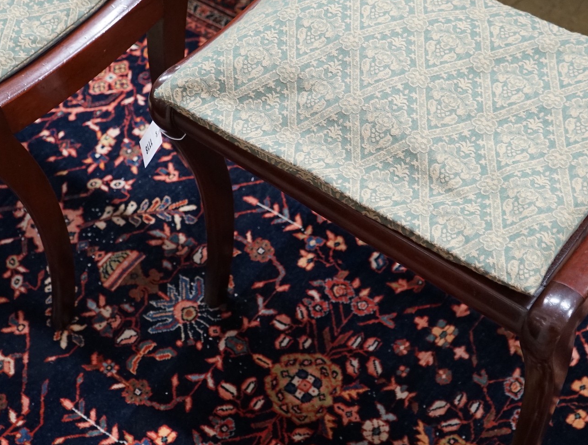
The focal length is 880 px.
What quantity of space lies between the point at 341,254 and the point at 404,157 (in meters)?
0.58

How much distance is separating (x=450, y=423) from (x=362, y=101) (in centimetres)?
61

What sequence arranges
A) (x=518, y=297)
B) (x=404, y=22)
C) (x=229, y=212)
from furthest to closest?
(x=229, y=212)
(x=404, y=22)
(x=518, y=297)

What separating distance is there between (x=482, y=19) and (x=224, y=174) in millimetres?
455

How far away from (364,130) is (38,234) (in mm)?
792

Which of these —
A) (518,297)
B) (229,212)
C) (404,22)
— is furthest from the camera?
(229,212)

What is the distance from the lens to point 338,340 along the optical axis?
1.58 m

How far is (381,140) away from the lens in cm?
113

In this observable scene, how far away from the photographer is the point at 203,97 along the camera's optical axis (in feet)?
3.91

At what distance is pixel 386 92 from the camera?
1163mm

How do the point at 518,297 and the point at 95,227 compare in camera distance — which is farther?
the point at 95,227

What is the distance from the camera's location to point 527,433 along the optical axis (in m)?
1.22

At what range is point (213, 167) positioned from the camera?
1.37 meters

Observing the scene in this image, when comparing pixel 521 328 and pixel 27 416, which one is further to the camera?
pixel 27 416

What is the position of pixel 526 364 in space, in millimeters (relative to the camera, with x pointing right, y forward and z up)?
(283, 1101, -173)

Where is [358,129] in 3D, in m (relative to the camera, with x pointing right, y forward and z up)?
(0.08, 1.14, 0.12)

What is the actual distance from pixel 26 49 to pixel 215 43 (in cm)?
29

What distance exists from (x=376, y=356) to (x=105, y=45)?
701 mm

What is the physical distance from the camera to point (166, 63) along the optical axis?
1.54 metres

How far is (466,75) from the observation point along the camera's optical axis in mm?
1187

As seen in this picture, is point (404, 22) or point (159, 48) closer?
point (404, 22)

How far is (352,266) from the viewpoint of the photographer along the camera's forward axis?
1.66 m

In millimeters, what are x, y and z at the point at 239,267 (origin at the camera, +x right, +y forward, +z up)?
(-104, 1671, -84)
